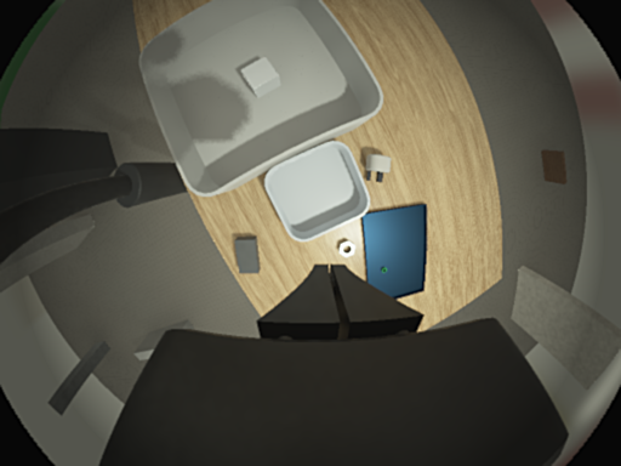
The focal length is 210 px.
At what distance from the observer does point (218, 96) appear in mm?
290

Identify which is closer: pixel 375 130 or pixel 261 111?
pixel 261 111

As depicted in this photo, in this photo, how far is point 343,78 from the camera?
294mm

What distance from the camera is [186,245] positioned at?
1.20 meters

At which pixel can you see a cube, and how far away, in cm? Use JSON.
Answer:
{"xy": [261, 77], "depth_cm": 25.1}

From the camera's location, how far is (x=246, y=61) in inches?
10.80

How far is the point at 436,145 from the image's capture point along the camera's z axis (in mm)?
336

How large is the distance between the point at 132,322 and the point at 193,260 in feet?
3.54

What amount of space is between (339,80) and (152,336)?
2.00m

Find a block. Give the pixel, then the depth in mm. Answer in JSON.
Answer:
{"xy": [248, 255], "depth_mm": 351}

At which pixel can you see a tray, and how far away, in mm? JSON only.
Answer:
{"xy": [318, 191], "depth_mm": 348}

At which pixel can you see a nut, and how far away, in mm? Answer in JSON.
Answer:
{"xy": [348, 251], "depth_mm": 376}

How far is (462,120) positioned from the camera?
322 millimetres

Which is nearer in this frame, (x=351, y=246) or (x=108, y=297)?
(x=351, y=246)

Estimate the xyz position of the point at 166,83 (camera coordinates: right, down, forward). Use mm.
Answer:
(-263, -274, 262)

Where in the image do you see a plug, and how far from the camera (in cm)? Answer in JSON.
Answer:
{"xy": [377, 165], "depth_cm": 30.8}

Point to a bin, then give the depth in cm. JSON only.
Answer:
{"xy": [224, 106], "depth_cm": 29.6}

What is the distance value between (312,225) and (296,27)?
37.0 cm

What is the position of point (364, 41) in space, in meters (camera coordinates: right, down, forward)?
(0.099, -0.350, 0.274)

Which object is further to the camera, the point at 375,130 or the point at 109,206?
the point at 109,206

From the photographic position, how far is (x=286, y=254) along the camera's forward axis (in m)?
0.38

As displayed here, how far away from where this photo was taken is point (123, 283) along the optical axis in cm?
124.7

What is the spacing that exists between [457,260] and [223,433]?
523mm
